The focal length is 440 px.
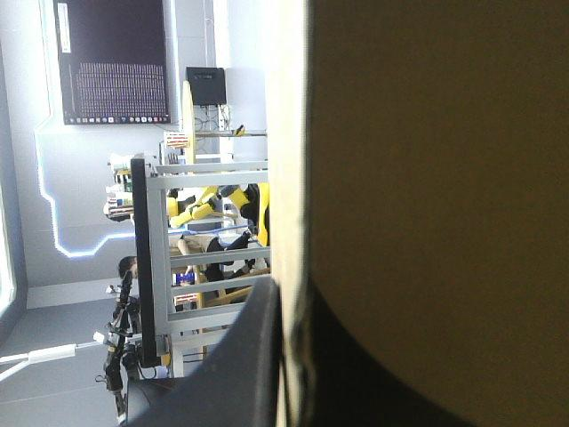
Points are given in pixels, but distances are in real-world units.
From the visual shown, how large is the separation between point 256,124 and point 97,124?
2.400 meters

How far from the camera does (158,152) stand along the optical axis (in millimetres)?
6086

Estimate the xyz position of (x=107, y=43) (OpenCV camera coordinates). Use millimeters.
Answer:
(-2214, -1894, 5654)

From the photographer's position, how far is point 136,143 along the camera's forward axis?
5970 millimetres

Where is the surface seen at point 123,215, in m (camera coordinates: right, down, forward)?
(-1.088, 0.167, 3.045)

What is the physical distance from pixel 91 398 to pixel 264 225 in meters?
2.266

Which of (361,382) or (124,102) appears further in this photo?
(124,102)

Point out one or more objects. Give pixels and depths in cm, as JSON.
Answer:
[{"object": "metal rack", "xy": [159, 258], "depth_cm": 180.7}, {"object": "glowing light strip", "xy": [55, 231], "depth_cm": 582.7}, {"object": "white wall", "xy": [22, 178], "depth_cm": 559.2}]

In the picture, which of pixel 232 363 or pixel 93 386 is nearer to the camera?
pixel 232 363

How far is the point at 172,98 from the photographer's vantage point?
6.043 meters

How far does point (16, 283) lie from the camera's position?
214.88 inches

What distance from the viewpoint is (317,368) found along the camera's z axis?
0.075m

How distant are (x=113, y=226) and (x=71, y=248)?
1.942ft

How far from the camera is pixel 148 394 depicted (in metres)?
1.783

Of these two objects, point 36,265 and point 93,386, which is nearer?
point 93,386

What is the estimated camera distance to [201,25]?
19.799 feet

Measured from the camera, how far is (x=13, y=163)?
5520 millimetres

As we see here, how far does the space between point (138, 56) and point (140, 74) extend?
224 mm
